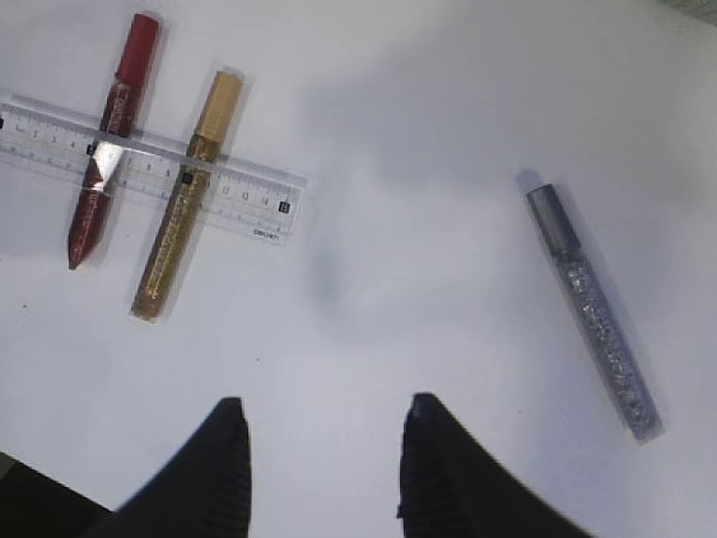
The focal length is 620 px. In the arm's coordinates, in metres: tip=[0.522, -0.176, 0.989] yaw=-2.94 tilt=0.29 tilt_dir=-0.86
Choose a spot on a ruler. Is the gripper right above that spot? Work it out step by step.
Ruler: pixel (148, 170)
Where the gripper would land: (369, 264)
Offset right in the picture: about -0.112 m
Offset up in the picture: about 0.046 m
Picture right, in the arm's axes = (cos(yaw), sin(yaw)) = (cos(-2.94), sin(-2.94)) = (-0.980, -0.200)
Picture up, in the arm's axes = (-sin(yaw), cos(yaw)) = (0.200, -0.980)
Move = offset right * picture right + offset up * picture up = -0.112 * (-0.980, -0.200) + 0.046 * (0.200, -0.980) = (0.119, -0.023) m
New position = tip + move = (0.522, -0.176) + (0.119, -0.023) = (0.641, -0.199) m
Distance to move = sqrt(0.119^2 + (-0.023)^2) = 0.121 m
Lined up (within 0.02 m)? 0.121 >= 0.02, so no
